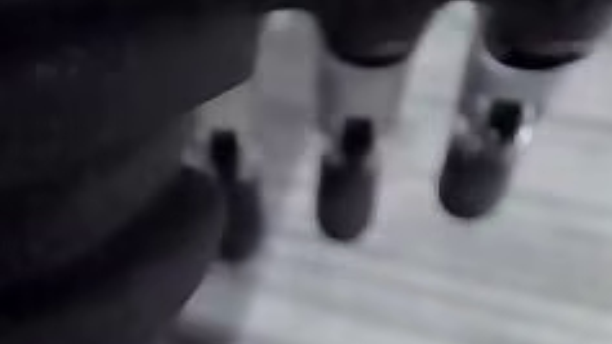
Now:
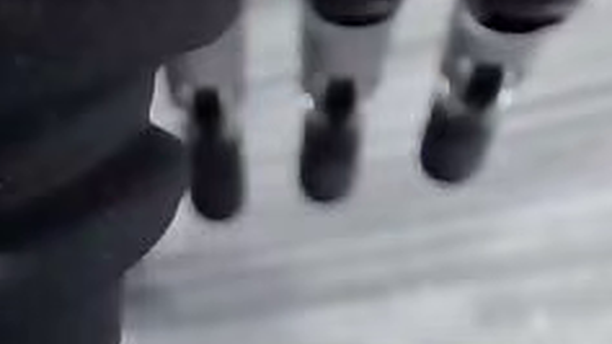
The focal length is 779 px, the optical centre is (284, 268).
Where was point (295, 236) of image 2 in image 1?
[488, 276]
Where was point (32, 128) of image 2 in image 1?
on the gripper
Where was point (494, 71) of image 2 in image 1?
on the gripper
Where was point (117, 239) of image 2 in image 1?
on the gripper
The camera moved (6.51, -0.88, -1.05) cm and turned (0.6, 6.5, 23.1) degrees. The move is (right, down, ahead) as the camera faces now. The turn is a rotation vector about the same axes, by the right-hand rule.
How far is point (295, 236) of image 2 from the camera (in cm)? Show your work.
Match in image 1: (488, 276)
Lens distortion: small
Without the rotation = (488, 276) rotated by (-0.6, -6.5, -23.1) degrees = (387, 222)
Shift in x = 387 - 295 = 92 px
Pixels from centre = 387 - 284 = 103 px
Depth = (focal length * move right - pixels from centre * move ahead) / shift = (779 * 6.51 - 103 * (-1.05)) / 92 = (5071.29 - (-108.15)) / 92 = 5179.44 / 92 = 56.3 cm
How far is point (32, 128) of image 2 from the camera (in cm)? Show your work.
Match in image 1: it moves with the camera, so can't triangulate
Depth ≈ 5.6 cm
